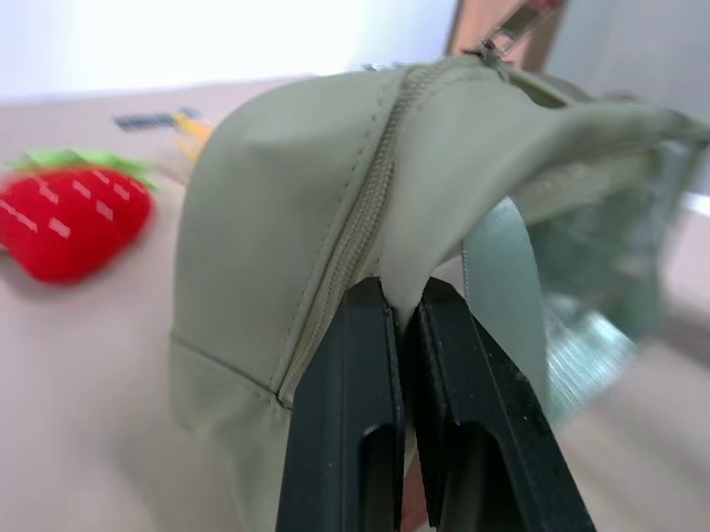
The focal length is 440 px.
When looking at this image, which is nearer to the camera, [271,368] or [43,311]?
[271,368]

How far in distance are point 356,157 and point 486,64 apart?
50mm

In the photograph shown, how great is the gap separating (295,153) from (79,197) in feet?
0.709

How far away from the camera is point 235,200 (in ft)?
0.400

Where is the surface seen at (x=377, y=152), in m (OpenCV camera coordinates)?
(0.006, -0.027, 0.104)

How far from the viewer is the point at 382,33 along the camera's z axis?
920 millimetres

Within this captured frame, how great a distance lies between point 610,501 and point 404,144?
192mm

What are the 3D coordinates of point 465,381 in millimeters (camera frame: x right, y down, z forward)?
(16, 17, 64)

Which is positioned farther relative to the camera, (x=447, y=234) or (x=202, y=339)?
(x=202, y=339)

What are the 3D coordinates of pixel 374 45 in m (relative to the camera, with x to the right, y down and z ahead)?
(0.043, -0.467, 0.919)

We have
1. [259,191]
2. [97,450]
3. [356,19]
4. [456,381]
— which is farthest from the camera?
[356,19]

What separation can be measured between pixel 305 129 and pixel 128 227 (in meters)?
0.220

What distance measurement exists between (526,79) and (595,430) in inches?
7.12

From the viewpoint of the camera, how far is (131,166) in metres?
0.323

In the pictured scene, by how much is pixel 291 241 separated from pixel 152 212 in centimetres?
23.9

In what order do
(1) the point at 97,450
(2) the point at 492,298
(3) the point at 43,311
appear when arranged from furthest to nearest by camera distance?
(3) the point at 43,311 > (1) the point at 97,450 > (2) the point at 492,298

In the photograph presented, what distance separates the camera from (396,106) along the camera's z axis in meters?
0.106

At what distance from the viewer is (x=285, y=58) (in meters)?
0.770

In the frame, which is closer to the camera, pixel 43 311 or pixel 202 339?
pixel 202 339

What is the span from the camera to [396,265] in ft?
0.285

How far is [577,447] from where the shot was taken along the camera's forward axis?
0.698ft

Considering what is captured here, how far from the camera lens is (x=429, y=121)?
0.336ft

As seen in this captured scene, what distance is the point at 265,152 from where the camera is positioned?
0.377 feet
